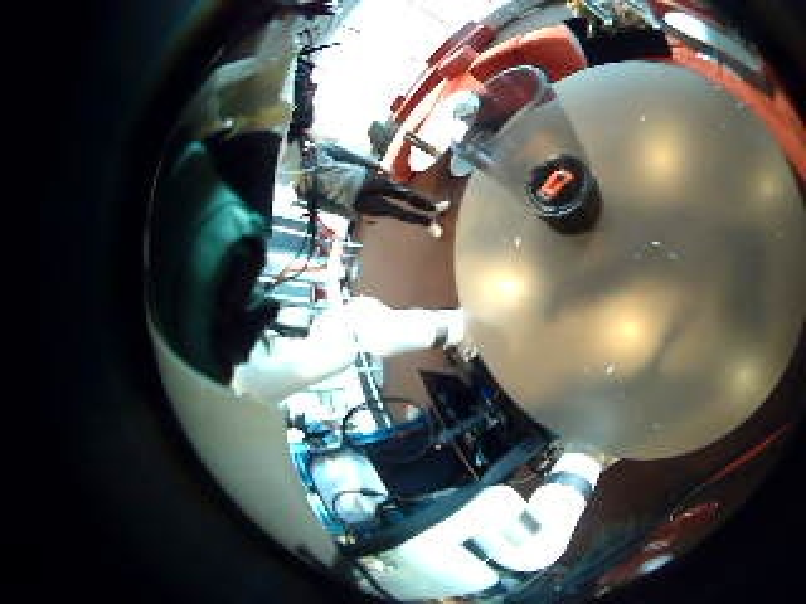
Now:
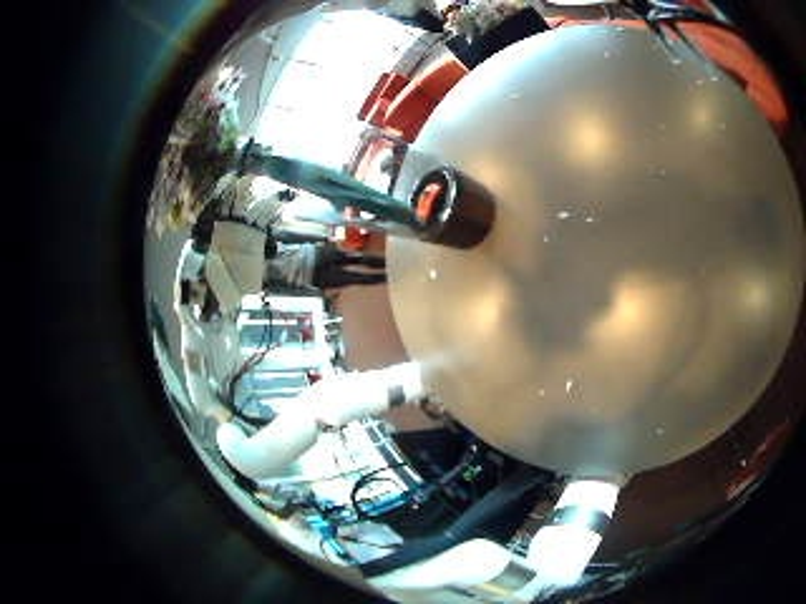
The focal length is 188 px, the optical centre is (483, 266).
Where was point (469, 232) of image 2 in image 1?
[578, 224]
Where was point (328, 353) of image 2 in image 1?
[339, 273]
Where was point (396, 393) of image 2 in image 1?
[441, 336]
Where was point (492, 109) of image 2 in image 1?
[617, 118]
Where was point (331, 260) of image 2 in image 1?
[380, 189]
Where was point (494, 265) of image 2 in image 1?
[585, 257]
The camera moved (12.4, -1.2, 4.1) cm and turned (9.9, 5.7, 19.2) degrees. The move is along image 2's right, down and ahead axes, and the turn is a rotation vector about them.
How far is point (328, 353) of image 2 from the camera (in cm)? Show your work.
Match in image 1: (339, 273)
Lens distortion: too large to triangulate
Depth by eye ≈ 377.3 cm
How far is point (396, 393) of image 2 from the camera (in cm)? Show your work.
Match in image 1: (441, 336)
Lens distortion: too large to triangulate
Depth by eye ≈ 34.2 cm
